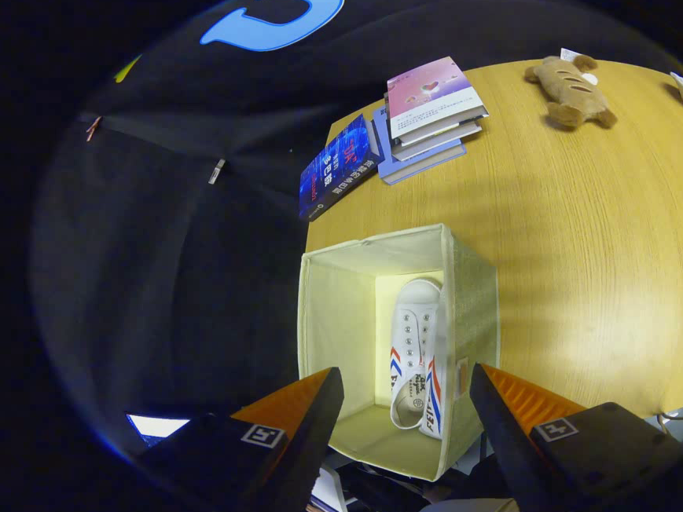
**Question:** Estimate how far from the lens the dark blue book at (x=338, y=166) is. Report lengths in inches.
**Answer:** 20.8 in

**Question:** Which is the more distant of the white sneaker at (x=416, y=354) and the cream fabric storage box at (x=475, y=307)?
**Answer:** The white sneaker

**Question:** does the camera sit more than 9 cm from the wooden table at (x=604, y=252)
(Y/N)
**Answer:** Y

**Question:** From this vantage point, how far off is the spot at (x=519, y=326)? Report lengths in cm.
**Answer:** 26.3 cm

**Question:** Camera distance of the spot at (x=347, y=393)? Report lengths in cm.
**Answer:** 34.4 cm

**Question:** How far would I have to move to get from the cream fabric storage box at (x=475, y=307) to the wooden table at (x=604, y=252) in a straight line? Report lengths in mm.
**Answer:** 202 mm

